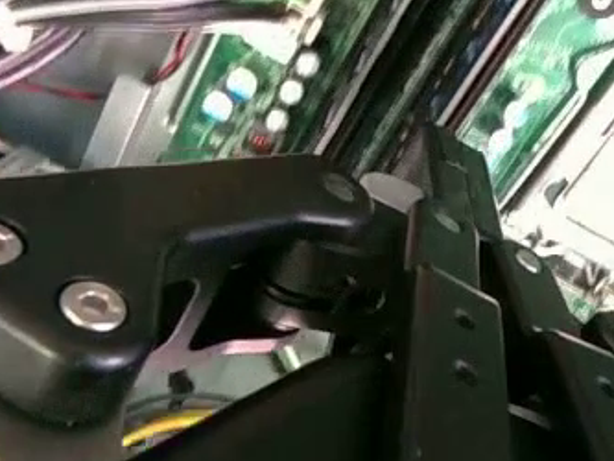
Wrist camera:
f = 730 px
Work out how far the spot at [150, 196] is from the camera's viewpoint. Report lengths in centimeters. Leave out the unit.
9.7
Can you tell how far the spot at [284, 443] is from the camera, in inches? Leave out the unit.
3.0
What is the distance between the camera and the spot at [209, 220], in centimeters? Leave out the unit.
9.9
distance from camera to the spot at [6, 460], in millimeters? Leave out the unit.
71
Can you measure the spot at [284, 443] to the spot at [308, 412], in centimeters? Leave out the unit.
0.6
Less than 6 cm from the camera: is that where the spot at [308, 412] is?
No
